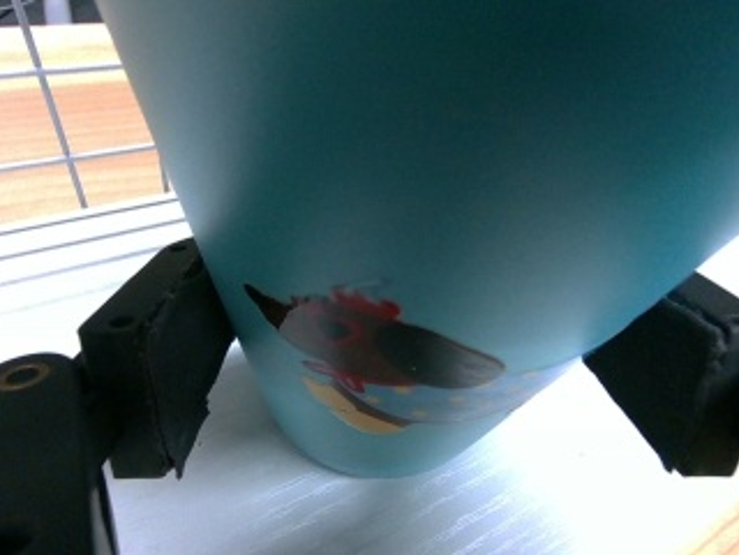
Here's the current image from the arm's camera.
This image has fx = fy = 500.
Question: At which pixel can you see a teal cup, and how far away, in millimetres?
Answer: column 481, row 174, 40 mm

